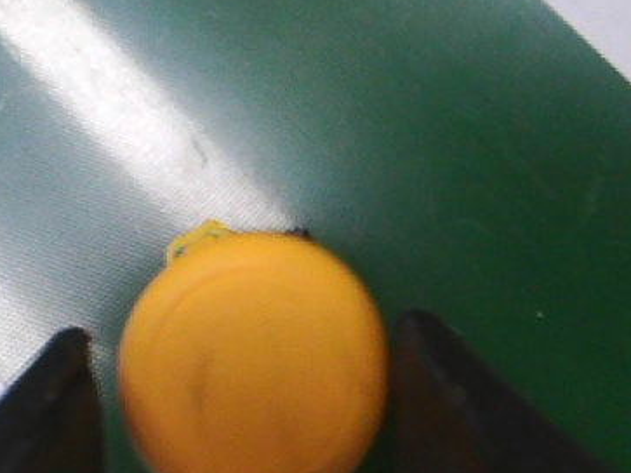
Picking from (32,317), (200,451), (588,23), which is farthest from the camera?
(588,23)

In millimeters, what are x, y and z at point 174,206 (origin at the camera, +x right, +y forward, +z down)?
(-32, 192, -7)

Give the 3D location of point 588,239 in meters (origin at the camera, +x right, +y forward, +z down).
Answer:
(0.060, 0.197, 0.000)

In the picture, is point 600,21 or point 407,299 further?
point 600,21

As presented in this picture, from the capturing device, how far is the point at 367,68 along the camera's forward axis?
19.6cm

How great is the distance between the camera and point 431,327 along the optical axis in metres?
0.113

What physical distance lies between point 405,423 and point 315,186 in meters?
0.107

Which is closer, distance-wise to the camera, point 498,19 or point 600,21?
point 498,19

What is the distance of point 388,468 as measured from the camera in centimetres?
10.1

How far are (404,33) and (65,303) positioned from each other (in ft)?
0.323

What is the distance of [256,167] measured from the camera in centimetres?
19.4

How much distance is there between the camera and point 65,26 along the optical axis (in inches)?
7.57

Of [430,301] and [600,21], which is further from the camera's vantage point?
[600,21]

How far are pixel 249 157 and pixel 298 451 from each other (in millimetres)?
93

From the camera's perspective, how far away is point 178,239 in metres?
0.192

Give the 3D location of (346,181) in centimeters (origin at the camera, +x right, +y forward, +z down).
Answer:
(0.7, 19.5, -1.2)

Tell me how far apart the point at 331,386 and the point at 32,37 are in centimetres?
12.2

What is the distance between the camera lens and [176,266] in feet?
0.415

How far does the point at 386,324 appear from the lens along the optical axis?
0.194 m

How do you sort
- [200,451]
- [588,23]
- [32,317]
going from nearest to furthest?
[200,451] < [32,317] < [588,23]

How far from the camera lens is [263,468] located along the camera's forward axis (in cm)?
11.5

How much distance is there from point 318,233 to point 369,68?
40 mm

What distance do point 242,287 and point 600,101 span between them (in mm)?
114
